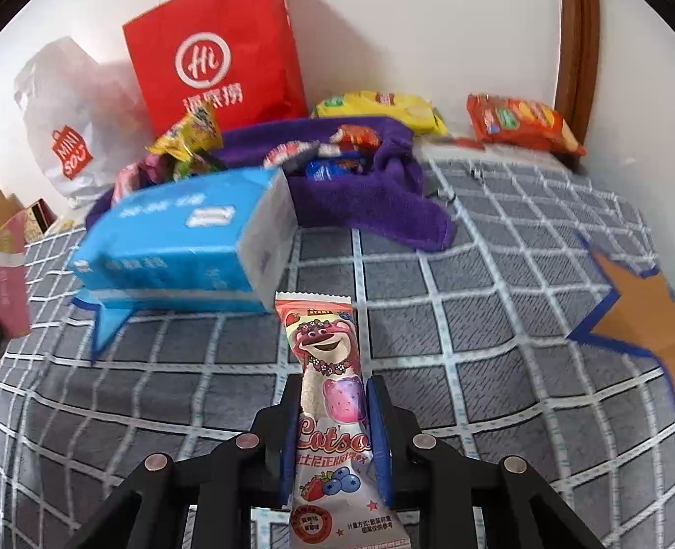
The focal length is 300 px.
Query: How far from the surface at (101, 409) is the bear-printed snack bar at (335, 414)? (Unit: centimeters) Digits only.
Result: 14.9
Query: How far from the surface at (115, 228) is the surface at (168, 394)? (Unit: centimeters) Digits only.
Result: 11.7
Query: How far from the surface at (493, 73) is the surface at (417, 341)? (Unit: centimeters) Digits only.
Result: 49.5
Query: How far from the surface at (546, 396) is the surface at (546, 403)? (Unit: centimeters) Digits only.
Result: 0.4
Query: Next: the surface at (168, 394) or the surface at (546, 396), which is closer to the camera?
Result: surface at (546, 396)
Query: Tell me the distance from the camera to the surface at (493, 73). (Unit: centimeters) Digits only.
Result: 37.6
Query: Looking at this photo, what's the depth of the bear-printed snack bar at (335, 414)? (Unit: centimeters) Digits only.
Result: 9.4
